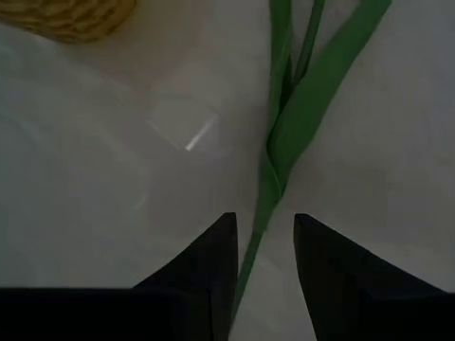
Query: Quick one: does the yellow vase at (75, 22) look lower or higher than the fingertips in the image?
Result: higher
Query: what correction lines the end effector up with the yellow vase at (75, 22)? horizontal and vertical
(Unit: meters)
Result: 0.071 meters to the left, then 0.068 meters up
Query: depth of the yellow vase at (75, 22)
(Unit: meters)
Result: around 0.112 meters
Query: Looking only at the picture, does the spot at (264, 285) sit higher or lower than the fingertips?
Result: lower
